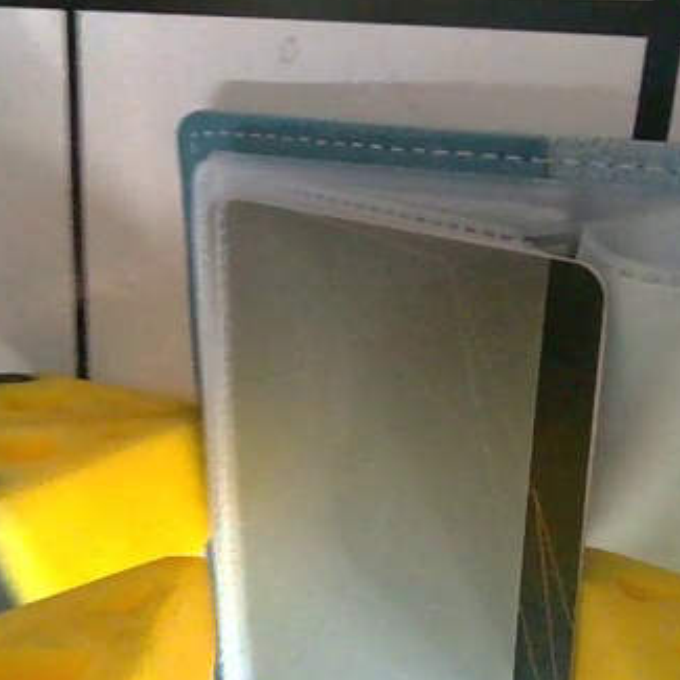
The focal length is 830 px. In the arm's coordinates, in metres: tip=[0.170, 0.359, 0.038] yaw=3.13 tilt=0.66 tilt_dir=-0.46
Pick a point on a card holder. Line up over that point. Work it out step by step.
Card holder: pixel (358, 143)
Going straight down, the gripper lands at: (408, 571)
Error right in the image: about -0.017 m
Error up in the image: about 0.051 m
Image right, in the arm's axes = (cos(yaw), sin(yaw)) = (cos(3.13), sin(3.13)) = (-1.000, 0.012)
Image up, in the arm's axes = (-sin(yaw), cos(yaw)) = (-0.012, -1.000)
Move = error right * image right + error up * image up = -0.017 * (-1.000, 0.012) + 0.051 * (-0.012, -1.000) = (0.016, -0.051) m
Goal = tip + move = (0.170, 0.359) + (0.016, -0.051) = (0.186, 0.308) m
Length of the move = sqrt(0.016^2 + (-0.051)^2) = 0.053 m
Lined up already (within 0.02 m)? 0.053 >= 0.02, so no
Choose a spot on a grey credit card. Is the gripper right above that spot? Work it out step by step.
Grey credit card: pixel (390, 473)
Going straight down, the gripper lands at: (408, 571)
Error right in the image: about -0.002 m
Error up in the image: about 0.012 m
Image right, in the arm's axes = (cos(yaw), sin(yaw)) = (cos(3.13), sin(3.13)) = (-1.000, 0.012)
Image up, in the arm's axes = (-sin(yaw), cos(yaw)) = (-0.012, -1.000)
Move = error right * image right + error up * image up = -0.002 * (-1.000, 0.012) + 0.012 * (-0.012, -1.000) = (0.002, -0.012) m
Goal = tip + move = (0.170, 0.359) + (0.002, -0.012) = (0.172, 0.347) m
Length of the move = sqrt(0.002^2 + (-0.012)^2) = 0.012 m
Lined up (within 0.02 m)? 0.012 < 0.02, so yes
